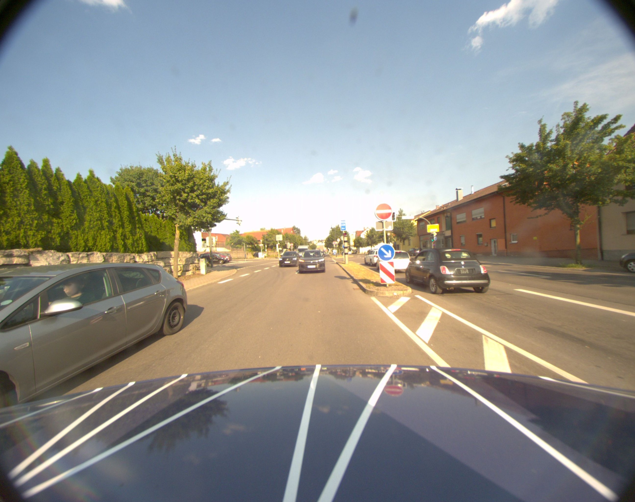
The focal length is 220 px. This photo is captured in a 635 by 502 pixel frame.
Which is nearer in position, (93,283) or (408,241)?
(93,283)

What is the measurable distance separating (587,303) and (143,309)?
1044 cm

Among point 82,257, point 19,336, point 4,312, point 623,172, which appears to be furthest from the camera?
point 623,172

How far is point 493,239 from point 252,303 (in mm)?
28788

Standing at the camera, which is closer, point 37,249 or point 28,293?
point 28,293

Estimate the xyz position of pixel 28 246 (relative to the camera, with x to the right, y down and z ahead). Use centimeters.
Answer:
(-828, -19, 637)

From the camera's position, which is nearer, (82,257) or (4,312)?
(4,312)

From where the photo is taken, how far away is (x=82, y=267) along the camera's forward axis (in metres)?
7.79

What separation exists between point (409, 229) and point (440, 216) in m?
6.14

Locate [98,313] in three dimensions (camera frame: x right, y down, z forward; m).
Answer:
(-2.92, 0.79, 2.96)

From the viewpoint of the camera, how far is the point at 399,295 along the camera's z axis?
7.15 meters

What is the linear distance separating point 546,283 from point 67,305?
14.1 meters

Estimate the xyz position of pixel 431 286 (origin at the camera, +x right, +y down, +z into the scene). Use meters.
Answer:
(3.64, 1.06, 7.24)

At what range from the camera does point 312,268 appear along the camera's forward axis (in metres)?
14.7

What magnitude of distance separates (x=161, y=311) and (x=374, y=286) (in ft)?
22.0

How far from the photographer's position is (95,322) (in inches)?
112

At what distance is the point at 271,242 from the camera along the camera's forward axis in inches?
2405

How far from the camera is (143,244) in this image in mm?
11457

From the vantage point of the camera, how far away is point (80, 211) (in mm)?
8278

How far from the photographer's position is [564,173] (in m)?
12.2

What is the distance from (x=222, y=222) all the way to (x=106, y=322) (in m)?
13.3

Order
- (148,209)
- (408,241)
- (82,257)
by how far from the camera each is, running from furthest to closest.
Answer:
1. (408,241)
2. (148,209)
3. (82,257)

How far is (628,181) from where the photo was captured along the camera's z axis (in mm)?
10586
